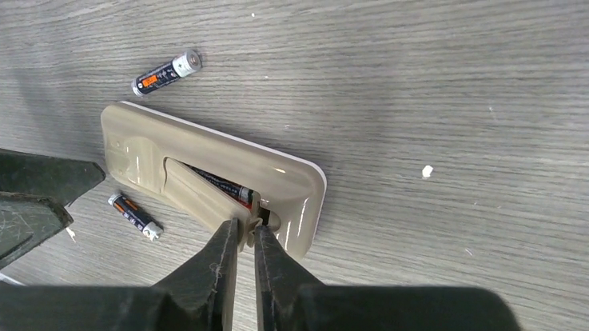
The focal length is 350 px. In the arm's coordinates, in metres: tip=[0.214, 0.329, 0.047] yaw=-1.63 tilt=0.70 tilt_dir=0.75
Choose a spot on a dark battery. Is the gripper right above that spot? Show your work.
Dark battery: at (133, 213)
Where the gripper would land: (261, 218)
Offset right in the picture ≈ -0.101 m
Offset up in the picture ≈ -0.029 m
Picture right, in the arm's axes = (cos(yaw), sin(yaw)) = (cos(-1.63), sin(-1.63)) = (-0.059, -0.998)
Picture up, in the arm's axes = (-sin(yaw), cos(yaw)) = (0.998, -0.059)
Move = offset right × picture right + offset up × picture up = -0.101 × (-0.059, -0.998) + (-0.029) × (0.998, -0.059) = (-0.023, 0.103) m
New position = tip + move = (0.214, 0.329) + (-0.023, 0.103) = (0.191, 0.432) m
Distance to move = √((-0.023)² + 0.103²) = 0.106 m
Lined up (within 0.02 m)? 0.106 ≥ 0.02, so no
